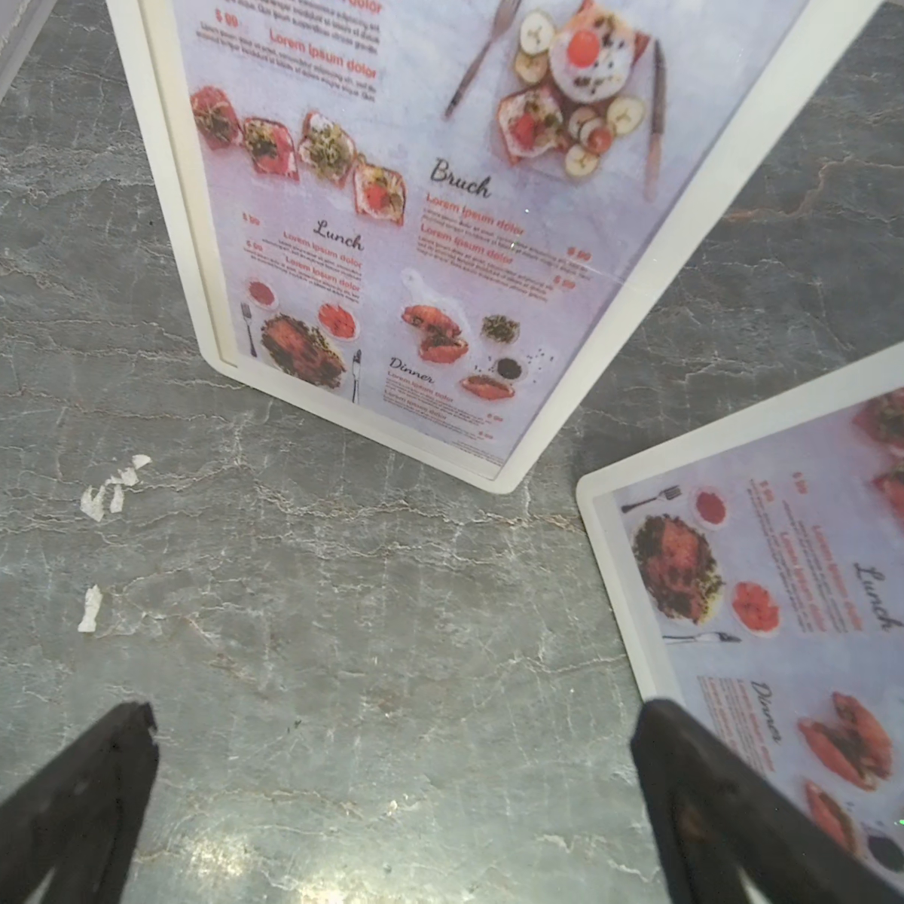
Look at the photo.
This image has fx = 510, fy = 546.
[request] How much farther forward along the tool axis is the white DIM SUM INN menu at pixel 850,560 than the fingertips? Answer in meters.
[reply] 0.054 m
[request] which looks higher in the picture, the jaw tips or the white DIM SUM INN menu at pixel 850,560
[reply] the white DIM SUM INN menu at pixel 850,560
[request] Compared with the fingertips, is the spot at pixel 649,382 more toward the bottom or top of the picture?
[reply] top
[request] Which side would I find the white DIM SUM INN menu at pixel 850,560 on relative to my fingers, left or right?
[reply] right
